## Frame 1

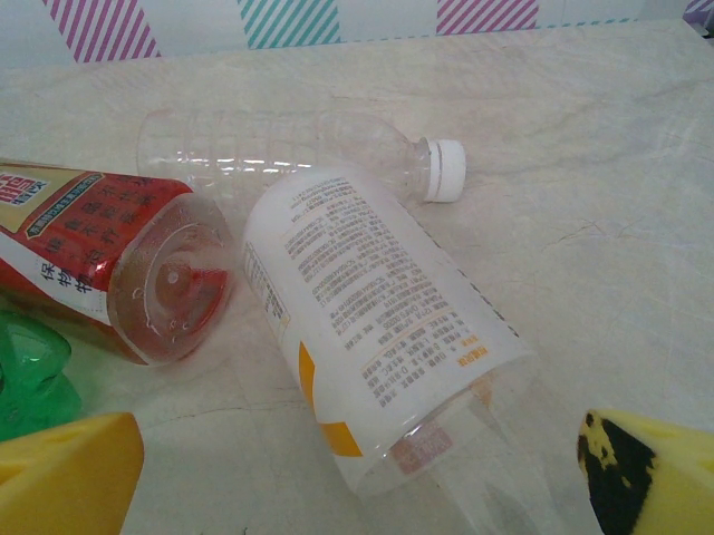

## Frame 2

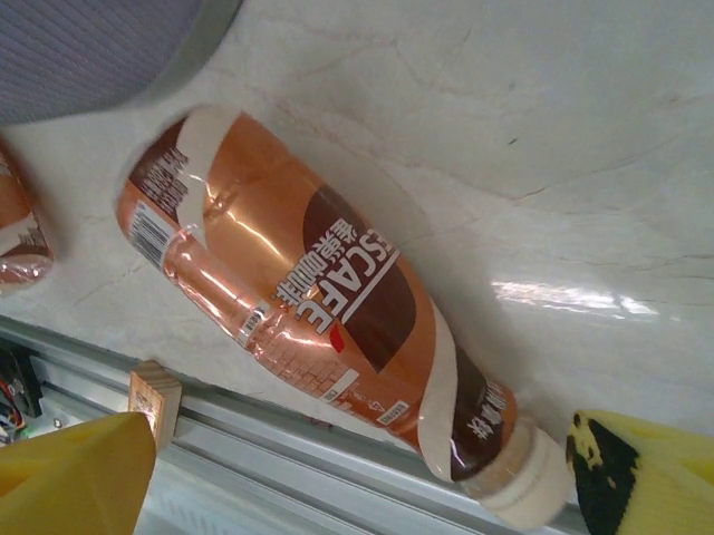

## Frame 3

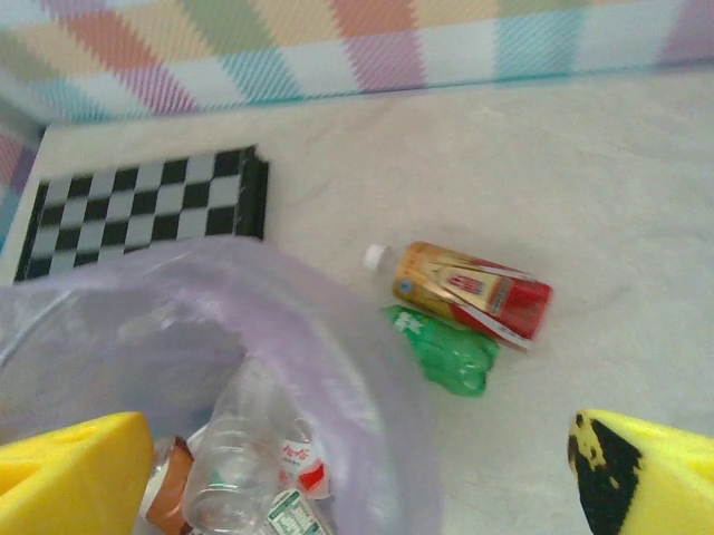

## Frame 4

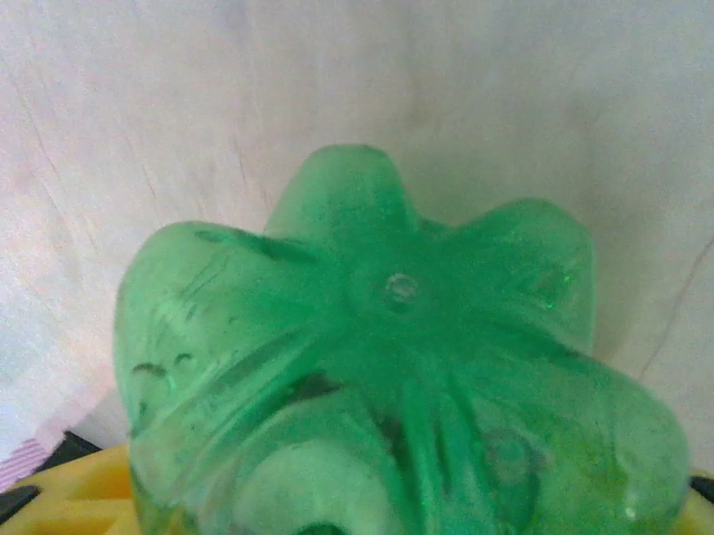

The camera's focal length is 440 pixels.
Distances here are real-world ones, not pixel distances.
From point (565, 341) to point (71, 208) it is 131 mm.
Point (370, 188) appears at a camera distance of 76 mm.
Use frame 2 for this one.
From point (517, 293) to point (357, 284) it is 57 mm.
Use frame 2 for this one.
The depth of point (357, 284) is 122 mm.
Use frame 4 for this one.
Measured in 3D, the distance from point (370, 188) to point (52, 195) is 103 mm.
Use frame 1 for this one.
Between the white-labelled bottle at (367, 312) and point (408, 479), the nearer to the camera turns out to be the white-labelled bottle at (367, 312).
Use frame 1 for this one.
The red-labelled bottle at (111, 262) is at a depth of 143 mm.
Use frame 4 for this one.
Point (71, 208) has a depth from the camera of 125 mm.
